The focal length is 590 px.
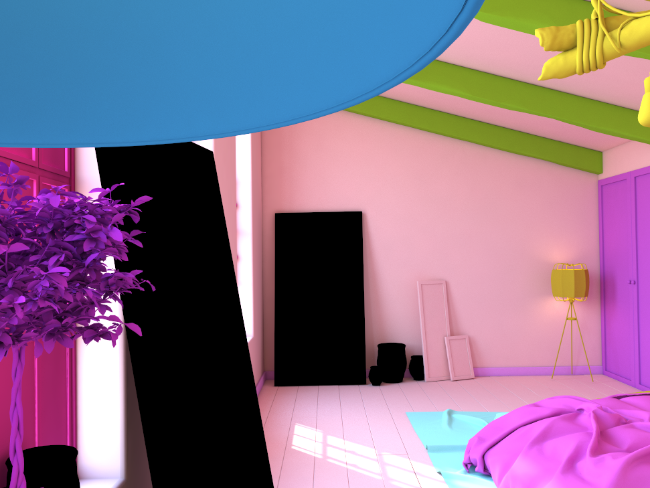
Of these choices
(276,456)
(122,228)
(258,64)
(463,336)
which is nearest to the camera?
(258,64)

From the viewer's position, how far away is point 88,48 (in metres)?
0.47

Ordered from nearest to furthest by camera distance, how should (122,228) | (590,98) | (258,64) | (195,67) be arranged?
(258,64), (195,67), (122,228), (590,98)

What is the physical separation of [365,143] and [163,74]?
7.56 m

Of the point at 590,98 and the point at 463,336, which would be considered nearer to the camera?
the point at 590,98

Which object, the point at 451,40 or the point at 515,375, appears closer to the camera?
the point at 451,40

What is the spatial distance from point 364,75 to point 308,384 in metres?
7.29

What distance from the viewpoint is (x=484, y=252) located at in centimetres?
787

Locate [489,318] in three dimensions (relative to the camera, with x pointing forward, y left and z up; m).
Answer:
(7.85, -2.18, -0.99)

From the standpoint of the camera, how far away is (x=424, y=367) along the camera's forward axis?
7.53 metres

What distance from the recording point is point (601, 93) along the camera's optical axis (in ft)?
19.1

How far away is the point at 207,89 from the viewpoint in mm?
451

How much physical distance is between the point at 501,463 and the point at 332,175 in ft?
15.3

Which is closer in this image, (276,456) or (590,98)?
(276,456)

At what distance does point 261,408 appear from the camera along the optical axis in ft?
20.7

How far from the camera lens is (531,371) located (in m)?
7.81

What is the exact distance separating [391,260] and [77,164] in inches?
227

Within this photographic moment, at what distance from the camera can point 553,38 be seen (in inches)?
86.0

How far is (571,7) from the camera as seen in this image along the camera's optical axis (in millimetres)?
4216

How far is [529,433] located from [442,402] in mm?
2259

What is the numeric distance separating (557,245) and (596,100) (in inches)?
94.1

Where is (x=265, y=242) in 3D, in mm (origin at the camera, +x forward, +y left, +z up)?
(7875, 789, 18)

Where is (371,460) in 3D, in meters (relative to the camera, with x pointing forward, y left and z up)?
(4.66, -0.36, -1.70)
